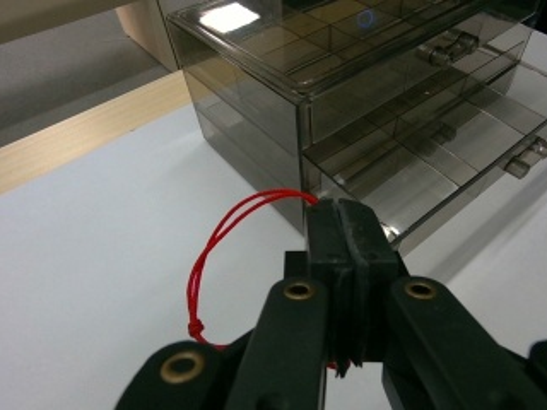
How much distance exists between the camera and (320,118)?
18.0cm

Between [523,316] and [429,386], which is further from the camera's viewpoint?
[523,316]

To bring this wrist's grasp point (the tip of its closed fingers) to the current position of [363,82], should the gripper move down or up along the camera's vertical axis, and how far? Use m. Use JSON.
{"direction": "up", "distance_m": 0.070}

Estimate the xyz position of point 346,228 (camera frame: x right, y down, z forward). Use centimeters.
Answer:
(1.9, 0.6, 9.4)

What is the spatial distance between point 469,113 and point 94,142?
1.080 ft

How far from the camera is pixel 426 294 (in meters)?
0.070

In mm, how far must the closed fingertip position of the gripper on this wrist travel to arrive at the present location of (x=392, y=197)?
165

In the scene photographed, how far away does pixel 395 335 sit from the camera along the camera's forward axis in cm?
7.2

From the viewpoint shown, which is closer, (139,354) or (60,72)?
(139,354)

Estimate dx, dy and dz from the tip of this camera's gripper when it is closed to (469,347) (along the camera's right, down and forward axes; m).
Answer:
(0.010, 0.014, -0.058)

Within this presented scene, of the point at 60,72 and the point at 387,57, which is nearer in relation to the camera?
the point at 387,57

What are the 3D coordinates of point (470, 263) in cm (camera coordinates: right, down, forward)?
(12.4, 3.7, 22.1)

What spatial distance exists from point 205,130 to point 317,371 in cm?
26.8

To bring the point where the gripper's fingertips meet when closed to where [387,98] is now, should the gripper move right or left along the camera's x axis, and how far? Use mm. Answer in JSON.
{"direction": "right", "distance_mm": 45}

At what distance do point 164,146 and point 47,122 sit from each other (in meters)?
1.481

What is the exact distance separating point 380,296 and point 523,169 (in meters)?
0.172

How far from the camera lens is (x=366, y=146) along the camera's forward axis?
8.88 inches

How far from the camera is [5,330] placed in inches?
9.00

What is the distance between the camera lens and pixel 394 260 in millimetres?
79

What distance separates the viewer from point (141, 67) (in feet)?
5.739

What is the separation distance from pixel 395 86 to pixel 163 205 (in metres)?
0.179

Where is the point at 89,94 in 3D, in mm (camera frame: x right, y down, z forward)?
(-773, -467, 1638)

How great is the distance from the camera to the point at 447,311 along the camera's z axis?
63 millimetres

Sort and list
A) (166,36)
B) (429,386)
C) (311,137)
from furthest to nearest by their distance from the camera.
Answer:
1. (166,36)
2. (311,137)
3. (429,386)

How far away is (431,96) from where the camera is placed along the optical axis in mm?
241

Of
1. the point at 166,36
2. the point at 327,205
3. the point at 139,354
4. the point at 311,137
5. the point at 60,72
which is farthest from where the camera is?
the point at 60,72

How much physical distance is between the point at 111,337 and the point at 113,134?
0.206 metres
